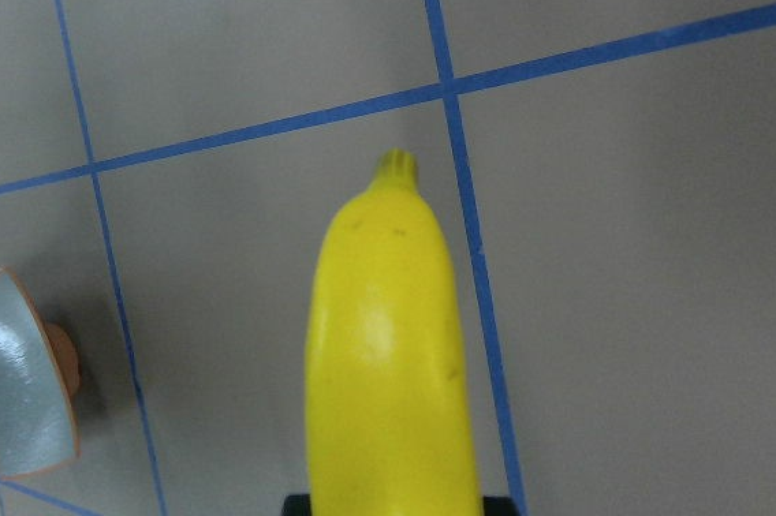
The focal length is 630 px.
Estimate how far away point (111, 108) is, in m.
0.597
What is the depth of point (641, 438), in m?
0.354
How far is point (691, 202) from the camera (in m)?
0.321
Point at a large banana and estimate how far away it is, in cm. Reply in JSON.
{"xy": [391, 453], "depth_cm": 12.7}
